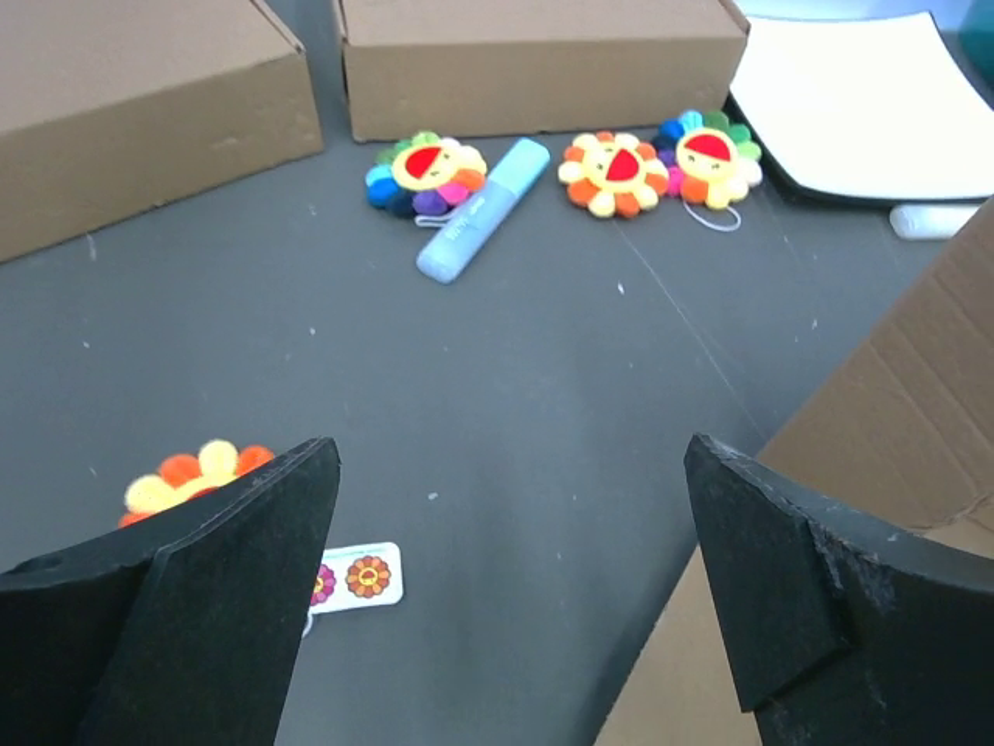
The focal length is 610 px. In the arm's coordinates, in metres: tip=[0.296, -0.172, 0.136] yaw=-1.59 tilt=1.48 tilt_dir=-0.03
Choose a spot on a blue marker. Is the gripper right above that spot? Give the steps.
Blue marker: pixel (474, 221)
Going straight down, the gripper lands at: (471, 588)
Error right in the picture ≈ -0.009 m
Error up in the picture ≈ 0.192 m
Picture right, in the arm's axes = (cos(yaw), sin(yaw)) = (cos(-1.59), sin(-1.59)) = (-0.019, -1.000)
Picture up, in the arm's axes = (-sin(yaw), cos(yaw)) = (1.000, -0.019)
Move = error right × picture right + error up × picture up = -0.009 × (-0.019, -1.000) + 0.192 × (1.000, -0.019) = (0.192, 0.005) m
Goal = tip + move = (0.296, -0.172) + (0.192, 0.005) = (0.488, -0.167) m
Length of the move = √(0.192² + 0.005²) = 0.192 m
Lined up (within 0.02 m)? 0.192 ≥ 0.02, so no
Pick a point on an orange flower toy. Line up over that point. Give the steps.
Orange flower toy: pixel (184, 477)
Going straight down, the gripper lands at: (471, 588)
Error right in the picture ≈ -0.117 m
Error up in the picture ≈ 0.032 m
Picture right, in the arm's axes = (cos(yaw), sin(yaw)) = (cos(-1.59), sin(-1.59)) = (-0.019, -1.000)
Picture up, in the arm's axes = (-sin(yaw), cos(yaw)) = (1.000, -0.019)
Move = error right × picture right + error up × picture up = -0.117 × (-0.019, -1.000) + 0.032 × (1.000, -0.019) = (0.034, 0.116) m
Goal = tip + move = (0.296, -0.172) + (0.034, 0.116) = (0.330, -0.056) m
Length of the move = √(0.034² + 0.116²) = 0.121 m
Lined up before moving (within 0.02 m)? 0.121 ≥ 0.02, so no
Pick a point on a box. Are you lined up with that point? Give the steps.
Box: pixel (460, 69)
Going straight down, the gripper lands at: (471, 588)
Error right in the picture ≈ -0.022 m
Error up in the picture ≈ 0.286 m
Picture right, in the arm's axes = (cos(yaw), sin(yaw)) = (cos(-1.59), sin(-1.59)) = (-0.019, -1.000)
Picture up, in the arm's axes = (-sin(yaw), cos(yaw)) = (1.000, -0.019)
Move = error right × picture right + error up × picture up = -0.022 × (-0.019, -1.000) + 0.286 × (1.000, -0.019) = (0.286, 0.017) m
Goal = tip + move = (0.296, -0.172) + (0.286, 0.017) = (0.582, -0.155) m
Length of the move = √(0.286² + 0.017²) = 0.287 m
Lined up (within 0.02 m)? 0.287 ≥ 0.02, so no
